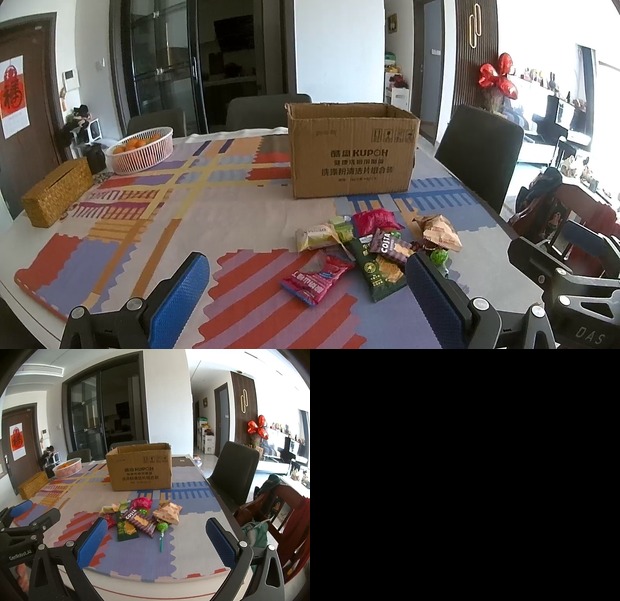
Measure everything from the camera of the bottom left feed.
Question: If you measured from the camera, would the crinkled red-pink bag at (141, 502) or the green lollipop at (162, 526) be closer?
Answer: the green lollipop

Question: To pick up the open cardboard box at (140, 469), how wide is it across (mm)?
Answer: 229 mm

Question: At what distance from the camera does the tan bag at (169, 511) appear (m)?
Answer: 0.290 m

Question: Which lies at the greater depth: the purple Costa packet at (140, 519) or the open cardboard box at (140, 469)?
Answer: the open cardboard box

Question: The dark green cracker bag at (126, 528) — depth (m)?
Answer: 0.269 m

